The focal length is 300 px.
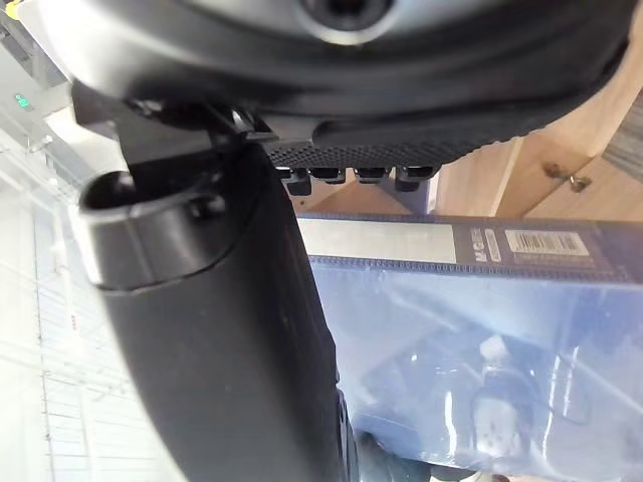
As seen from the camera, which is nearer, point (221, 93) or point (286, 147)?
point (221, 93)

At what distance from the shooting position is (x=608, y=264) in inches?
4.92

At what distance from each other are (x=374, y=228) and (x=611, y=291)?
0.099 meters

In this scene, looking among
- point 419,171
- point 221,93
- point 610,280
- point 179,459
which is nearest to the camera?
point 221,93

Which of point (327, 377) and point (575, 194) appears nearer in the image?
point (327, 377)

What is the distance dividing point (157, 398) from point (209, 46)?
6.4 centimetres

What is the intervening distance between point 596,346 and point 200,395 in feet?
0.518

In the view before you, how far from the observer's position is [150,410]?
6.4cm

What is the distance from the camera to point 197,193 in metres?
0.044

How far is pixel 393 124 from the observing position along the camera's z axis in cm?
5.9

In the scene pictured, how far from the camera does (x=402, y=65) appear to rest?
1.89 inches

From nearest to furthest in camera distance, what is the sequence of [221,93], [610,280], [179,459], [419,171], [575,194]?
[221,93] → [179,459] → [419,171] → [610,280] → [575,194]

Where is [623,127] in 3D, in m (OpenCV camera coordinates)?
(0.639, -0.255, 0.636)

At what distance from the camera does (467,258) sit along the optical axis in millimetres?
133

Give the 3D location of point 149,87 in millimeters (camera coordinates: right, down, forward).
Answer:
(-25, -23, 44)

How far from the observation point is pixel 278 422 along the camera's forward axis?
0.064 meters

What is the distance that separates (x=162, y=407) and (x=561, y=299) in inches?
5.78

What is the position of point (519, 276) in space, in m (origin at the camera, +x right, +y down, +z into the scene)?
(0.081, 0.013, 0.127)

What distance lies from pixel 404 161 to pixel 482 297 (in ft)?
0.269

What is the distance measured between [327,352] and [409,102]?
6.6 centimetres

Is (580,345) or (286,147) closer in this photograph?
(286,147)

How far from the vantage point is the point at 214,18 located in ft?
0.126

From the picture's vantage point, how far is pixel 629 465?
16.1cm
